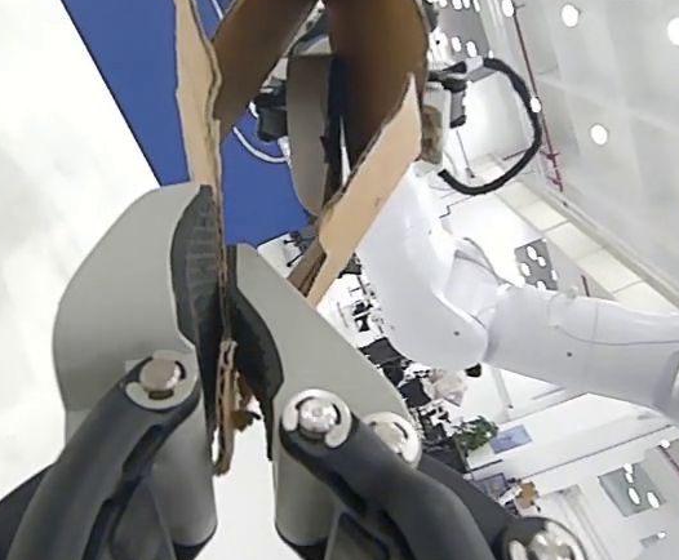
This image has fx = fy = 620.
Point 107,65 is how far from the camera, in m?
1.024
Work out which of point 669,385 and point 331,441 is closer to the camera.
point 331,441
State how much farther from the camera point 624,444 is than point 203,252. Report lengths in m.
6.582
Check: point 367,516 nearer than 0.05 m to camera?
no
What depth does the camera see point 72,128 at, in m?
0.533
